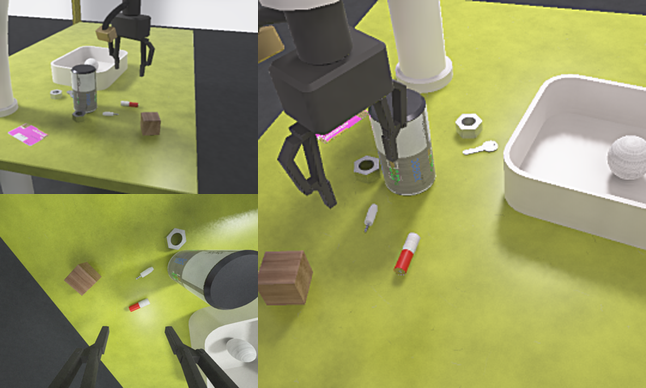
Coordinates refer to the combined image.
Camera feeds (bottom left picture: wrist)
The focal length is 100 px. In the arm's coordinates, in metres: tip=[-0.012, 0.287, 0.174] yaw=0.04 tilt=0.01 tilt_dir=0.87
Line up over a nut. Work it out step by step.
Nut: at (180, 237)
Going straight down, the gripper lands at: (133, 293)
Gap right in the image ~ 0.084 m
Gap up in the image ~ 0.117 m
Image right, in the arm's axes = (cos(yaw), sin(yaw)) = (cos(0.04), sin(0.04)) = (0.999, 0.040)
Image up, in the arm's axes = (-sin(yaw), cos(yaw)) = (-0.040, 0.999)
Move = gap right * image right + gap up * image up = 0.084 * (0.999, 0.040) + 0.117 * (-0.040, 0.999) = (0.079, 0.120) m
New position = tip + move = (-0.012, 0.287) + (0.079, 0.120) = (0.067, 0.407) m
Length of the move = sqrt(0.079**2 + 0.120**2) = 0.144 m
Lined up before the move (within 0.02 m)? 0.144 >= 0.02, so no
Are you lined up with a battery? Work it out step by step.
Battery: at (139, 305)
Going straight down, the gripper lands at: (133, 293)
Gap right in the image ~ 0.013 m
Gap up in the image ~ -0.024 m
Image right, in the arm's axes = (cos(yaw), sin(yaw)) = (cos(0.04), sin(0.04)) = (0.999, 0.040)
Image up, in the arm's axes = (-sin(yaw), cos(yaw)) = (-0.040, 0.999)
Move = gap right * image right + gap up * image up = 0.013 * (0.999, 0.040) + (-0.024) * (-0.040, 0.999) = (0.014, -0.023) m
New position = tip + move = (-0.012, 0.287) + (0.014, -0.023) = (0.002, 0.264) m
Length of the move = sqrt(0.014**2 + (-0.023)**2) = 0.027 m
Lined up (within 0.02 m)? 0.027 >= 0.02, so no
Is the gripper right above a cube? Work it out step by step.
Cube: at (82, 278)
Going straight down, the gripper lands at: (133, 293)
Gap right in the image ~ -0.093 m
Gap up in the image ~ 0.048 m
Image right, in the arm's axes = (cos(yaw), sin(yaw)) = (cos(0.04), sin(0.04)) = (0.999, 0.040)
Image up, in the arm's axes = (-sin(yaw), cos(yaw)) = (-0.040, 0.999)
Move = gap right * image right + gap up * image up = -0.093 * (0.999, 0.040) + 0.048 * (-0.040, 0.999) = (-0.095, 0.044) m
New position = tip + move = (-0.012, 0.287) + (-0.095, 0.044) = (-0.107, 0.331) m
Length of the move = sqrt((-0.095)**2 + 0.044**2) = 0.105 m
Lined up (within 0.02 m)? 0.105 >= 0.02, so no
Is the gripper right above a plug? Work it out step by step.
Plug: at (145, 272)
Going straight down, the gripper lands at: (133, 293)
Gap right in the image ~ 0.024 m
Gap up in the image ~ 0.051 m
Image right, in the arm's axes = (cos(yaw), sin(yaw)) = (cos(0.04), sin(0.04)) = (0.999, 0.040)
Image up, in the arm's axes = (-sin(yaw), cos(yaw)) = (-0.040, 0.999)
Move = gap right * image right + gap up * image up = 0.024 * (0.999, 0.040) + 0.051 * (-0.040, 0.999) = (0.022, 0.052) m
New position = tip + move = (-0.012, 0.287) + (0.022, 0.052) = (0.010, 0.339) m
Length of the move = sqrt(0.022**2 + 0.052**2) = 0.056 m
Lined up (within 0.02 m)? 0.056 >= 0.02, so no
